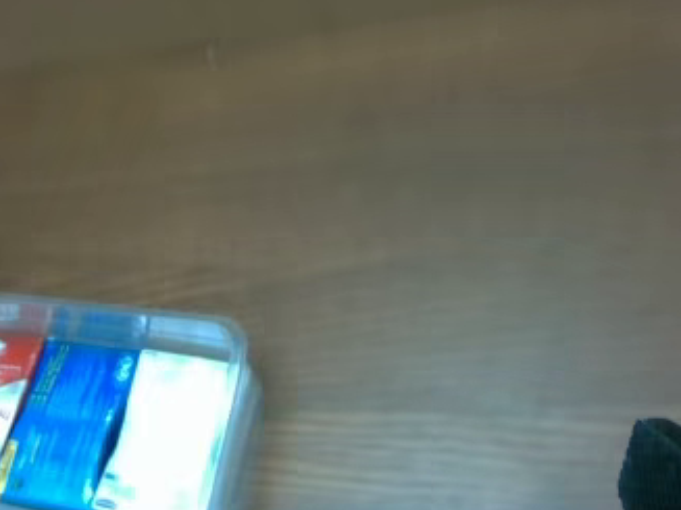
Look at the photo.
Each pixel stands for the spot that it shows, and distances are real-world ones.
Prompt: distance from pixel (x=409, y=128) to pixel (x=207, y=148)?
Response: It's about 186 millimeters.

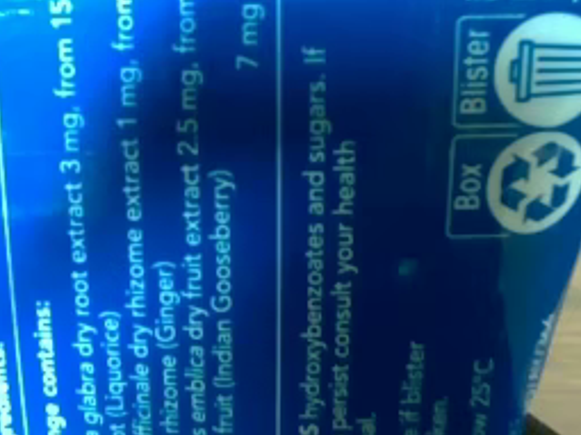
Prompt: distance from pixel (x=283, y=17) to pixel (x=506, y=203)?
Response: It's about 25 millimeters.

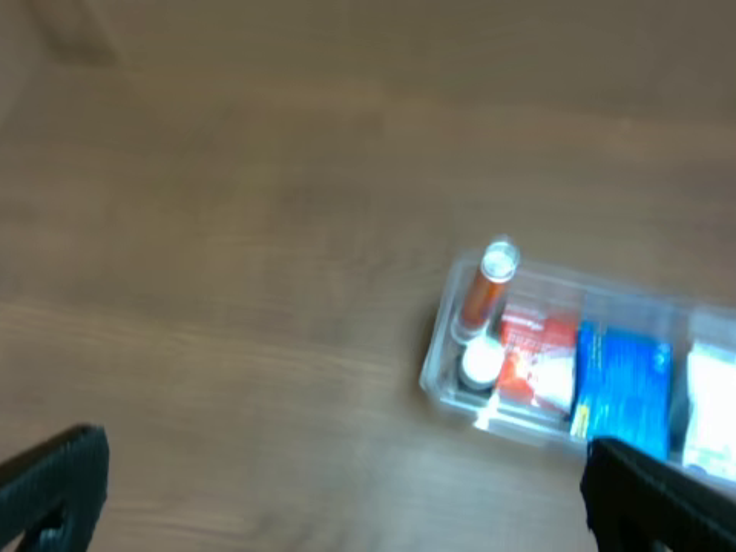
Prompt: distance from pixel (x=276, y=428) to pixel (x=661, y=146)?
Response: It's about 566 millimeters.

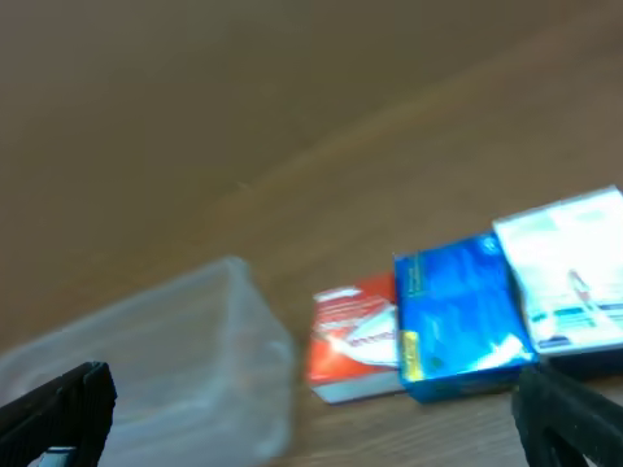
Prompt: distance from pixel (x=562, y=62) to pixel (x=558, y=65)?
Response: It's about 6 millimeters.

